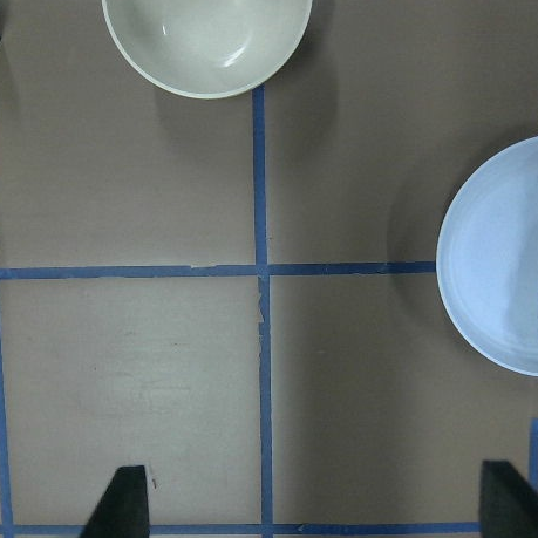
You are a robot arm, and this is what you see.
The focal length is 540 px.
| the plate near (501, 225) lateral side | right |
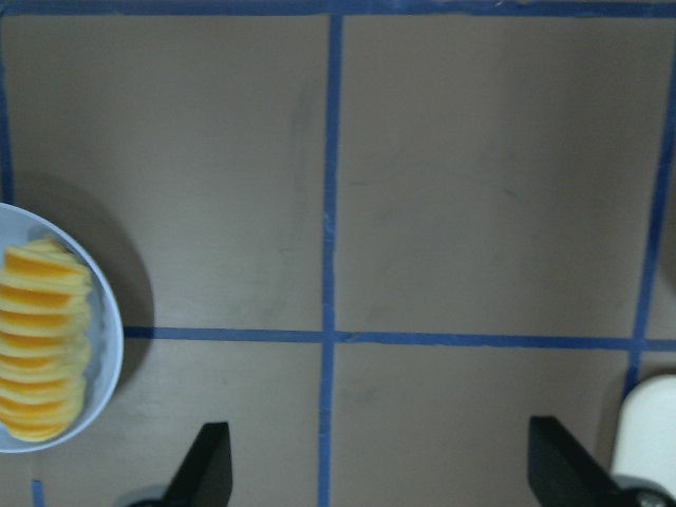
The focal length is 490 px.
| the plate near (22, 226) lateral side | left |
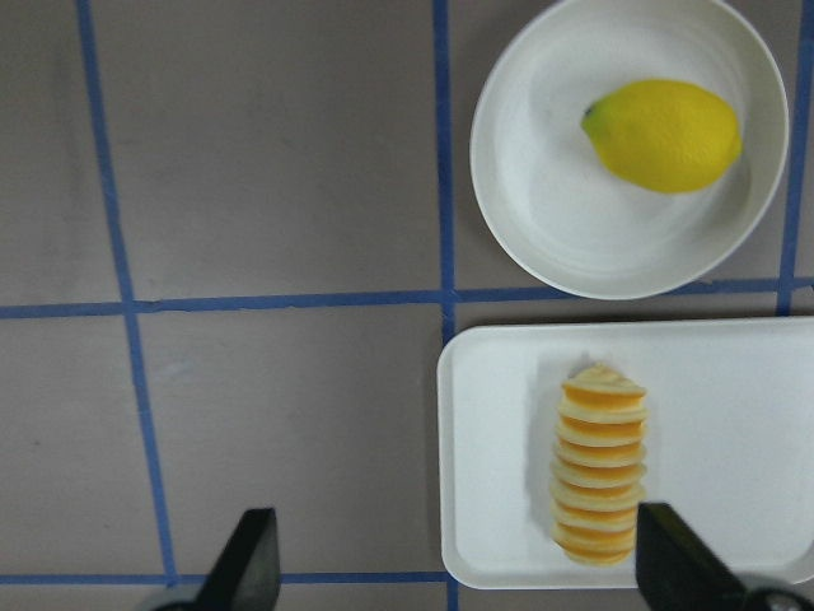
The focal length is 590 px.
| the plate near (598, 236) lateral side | right |
